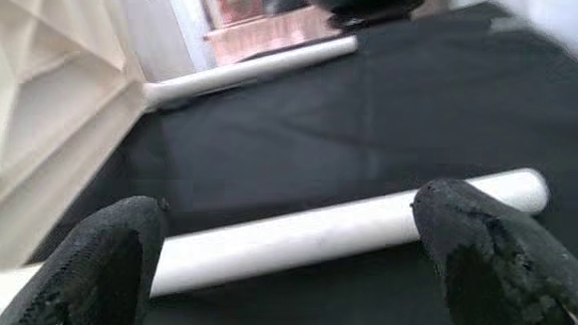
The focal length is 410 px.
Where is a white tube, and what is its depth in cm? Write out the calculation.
Pixel: (240, 73)
Endpoints: (146, 97), (356, 48)
Span in the image = √((356 - 146)² + (97 - 48)²) = 216 px
Physical span ≈ 35.8 cm
Distance = focal length · physical span / span in the image = 410 · 35.8 / 216 = 68.0 cm
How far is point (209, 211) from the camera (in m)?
0.352
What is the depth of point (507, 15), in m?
0.596
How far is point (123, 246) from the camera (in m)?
0.074
